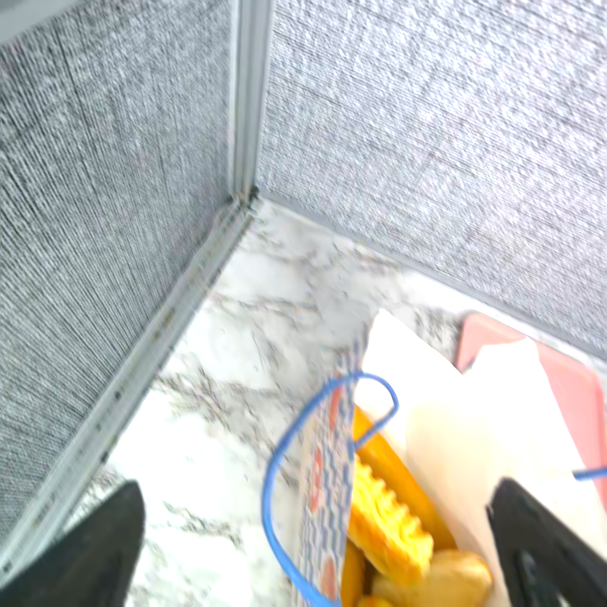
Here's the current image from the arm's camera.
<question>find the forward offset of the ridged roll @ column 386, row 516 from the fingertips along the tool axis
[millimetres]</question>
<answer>roughly 136 millimetres</answer>
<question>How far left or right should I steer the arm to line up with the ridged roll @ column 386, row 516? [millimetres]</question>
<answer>right 69 millimetres</answer>
